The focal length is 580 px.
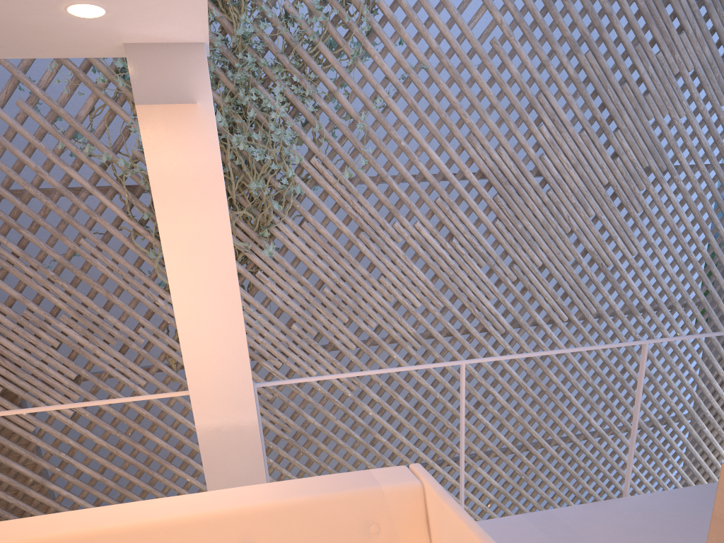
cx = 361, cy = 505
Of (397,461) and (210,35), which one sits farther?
(397,461)

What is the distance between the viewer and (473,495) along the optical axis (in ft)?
12.0

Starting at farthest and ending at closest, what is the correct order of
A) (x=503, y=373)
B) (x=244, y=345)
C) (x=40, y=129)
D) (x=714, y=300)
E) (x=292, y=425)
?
(x=714, y=300) → (x=503, y=373) → (x=292, y=425) → (x=40, y=129) → (x=244, y=345)

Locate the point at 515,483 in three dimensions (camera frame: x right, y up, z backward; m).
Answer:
(0.99, 0.14, -3.74)

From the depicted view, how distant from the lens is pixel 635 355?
12.1 ft

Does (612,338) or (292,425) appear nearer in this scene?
(292,425)

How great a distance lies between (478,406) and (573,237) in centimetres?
195

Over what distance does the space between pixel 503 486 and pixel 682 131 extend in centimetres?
220

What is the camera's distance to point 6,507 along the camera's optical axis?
113 inches

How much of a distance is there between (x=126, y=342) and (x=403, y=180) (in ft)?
5.22

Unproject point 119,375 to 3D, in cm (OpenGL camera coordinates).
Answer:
(-114, 61, -274)

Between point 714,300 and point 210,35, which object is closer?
point 210,35

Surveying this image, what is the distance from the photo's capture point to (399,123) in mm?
2786

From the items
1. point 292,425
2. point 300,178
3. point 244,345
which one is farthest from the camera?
point 292,425

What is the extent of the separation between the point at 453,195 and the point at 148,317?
2.54 meters

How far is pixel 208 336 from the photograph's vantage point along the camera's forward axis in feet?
4.33

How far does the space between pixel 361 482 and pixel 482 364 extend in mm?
2395

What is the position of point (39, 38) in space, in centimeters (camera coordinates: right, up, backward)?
(-57, 83, -104)

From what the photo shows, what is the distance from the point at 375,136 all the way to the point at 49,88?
214 cm

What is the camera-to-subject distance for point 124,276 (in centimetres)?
259

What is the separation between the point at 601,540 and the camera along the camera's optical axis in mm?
1620

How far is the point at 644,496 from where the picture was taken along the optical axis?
6.11 feet

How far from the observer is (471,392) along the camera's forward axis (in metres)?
3.39
